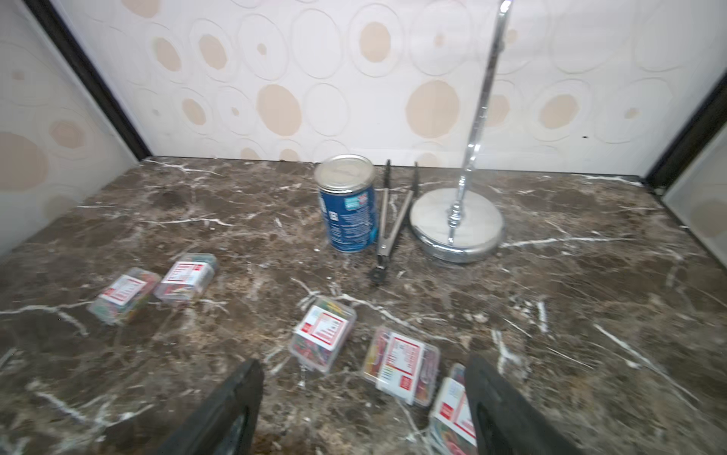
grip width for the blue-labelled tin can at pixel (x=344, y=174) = 7.5 cm
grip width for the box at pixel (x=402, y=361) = 7.0 cm
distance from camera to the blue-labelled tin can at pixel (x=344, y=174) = 34.3 cm
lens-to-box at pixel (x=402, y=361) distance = 25.5 cm
